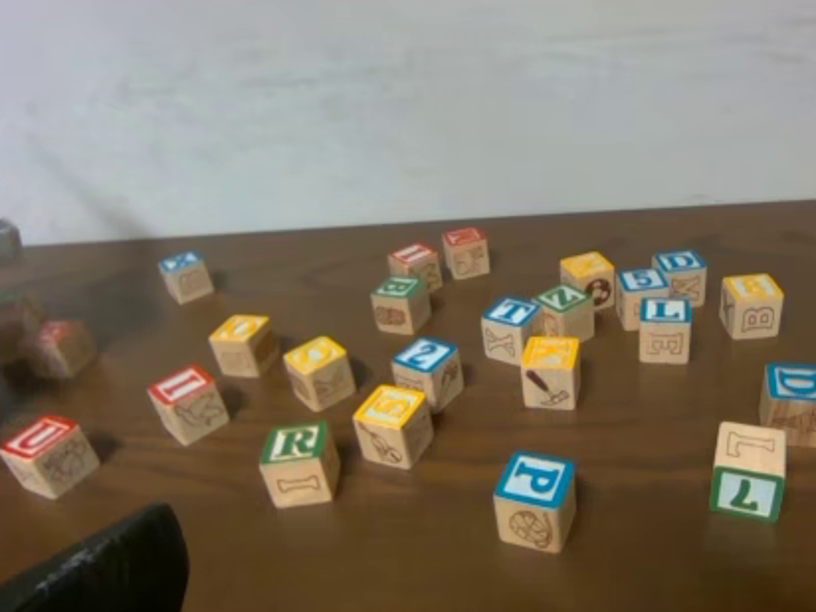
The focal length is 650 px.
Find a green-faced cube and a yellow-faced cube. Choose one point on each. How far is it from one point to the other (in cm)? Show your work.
Green-faced cube: at (300, 464), depth ≈ 31.5 cm
Yellow-faced cube: at (393, 416), depth ≈ 33.2 cm
Difference in the image plane ≈ 4.8 cm
Depth difference = 33.2 − 31.5 = 1.7 cm
Straight-line distance = √(difference in the image plane² + depth difference²) = √(4.8² + 1.7²) = 5.1 cm
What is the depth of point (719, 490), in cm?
29.4
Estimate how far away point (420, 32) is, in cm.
54.0
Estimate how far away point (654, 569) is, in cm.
27.7
